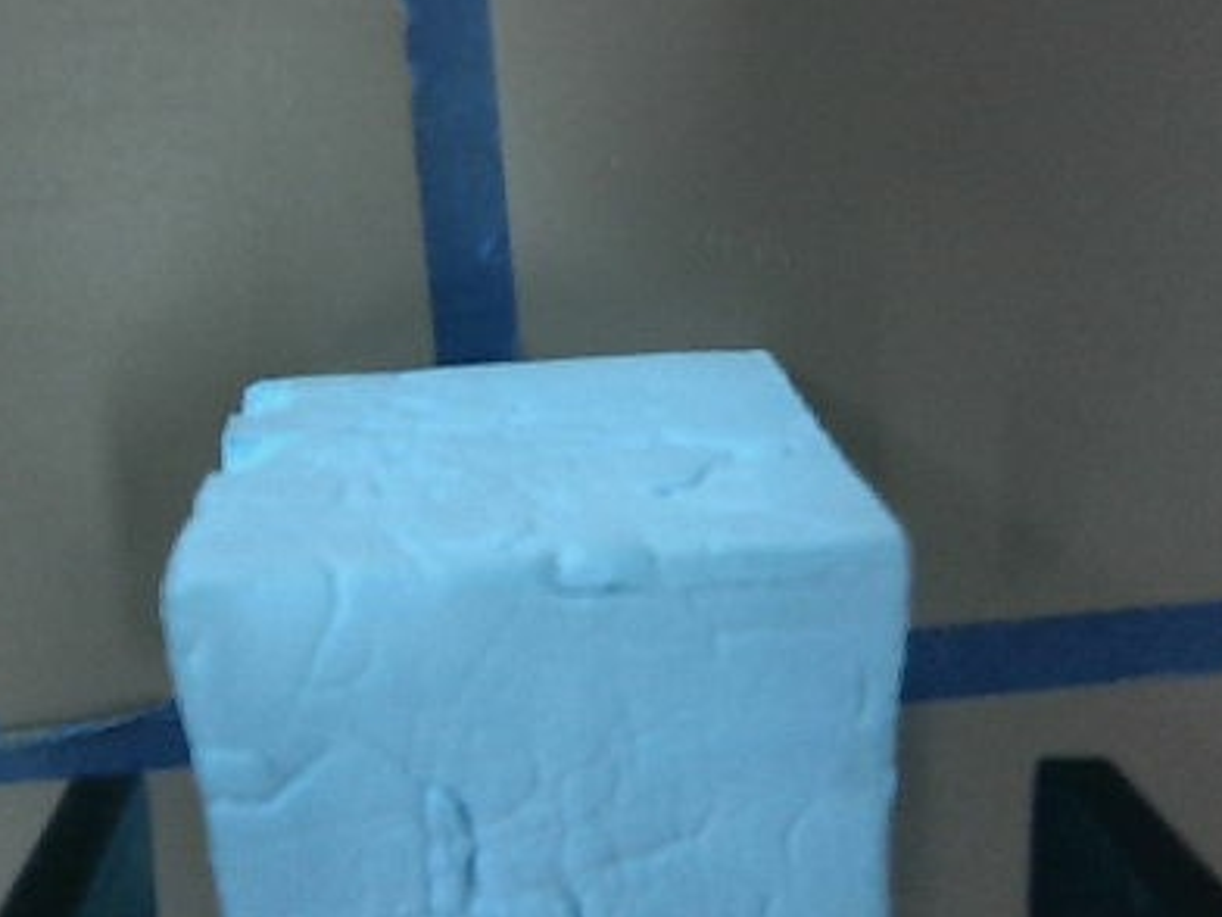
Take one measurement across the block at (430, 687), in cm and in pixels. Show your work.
Real size ≈ 5.7 cm
Edge pixels: (176, 687), (896, 687)
Apparent size = 896 − 176 = 720 px
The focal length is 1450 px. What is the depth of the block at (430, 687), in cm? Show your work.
Distance = focal length × real size ÷ apparent size = 1450 × 5.7 ÷ 720 = 11.5 cm
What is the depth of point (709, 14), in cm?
16.1
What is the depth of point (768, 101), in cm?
16.3
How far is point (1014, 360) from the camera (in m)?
0.170
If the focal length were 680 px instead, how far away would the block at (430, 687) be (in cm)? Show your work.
Distance = focal length × real size ÷ apparent size = 680 × 5.7 ÷ 720 = 5.4 cm
